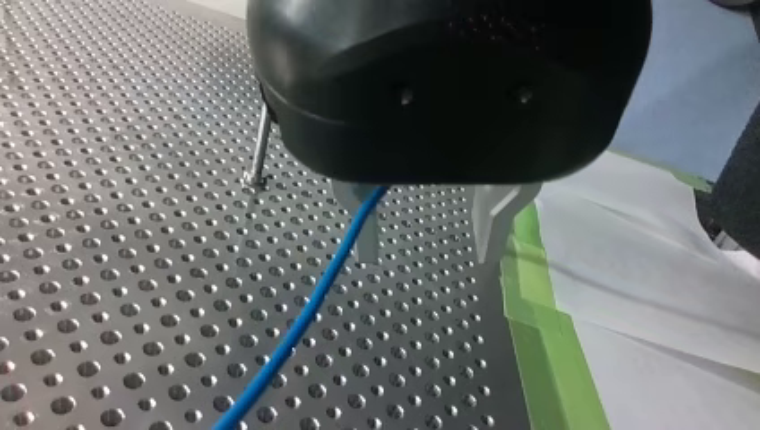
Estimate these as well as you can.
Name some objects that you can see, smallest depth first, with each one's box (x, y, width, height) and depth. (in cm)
- green tape: [502, 204, 107, 226], 31.9 cm
- white paper sheet: [575, 322, 185, 108], 34.7 cm
- metal rod: [244, 104, 27, 82], 40.2 cm
- white paper sheet: [536, 154, 224, 219], 51.9 cm
- green tape: [609, 150, 103, 44], 77.8 cm

